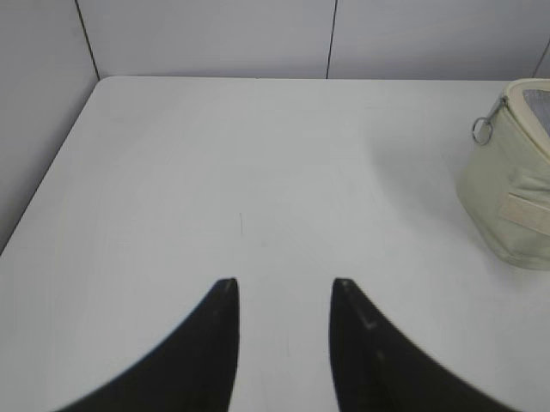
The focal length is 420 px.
Operator: please estimate depth for the bag @ (511,196)
(in cm)
Robot: 35.4
Operator: Is the spot at pixel (314,273) farther from the camera than the spot at pixel (52,39)?
Robot: no
Operator: Give me the depth of the spot at pixel (459,396). (in cm)
Robot: 6.6
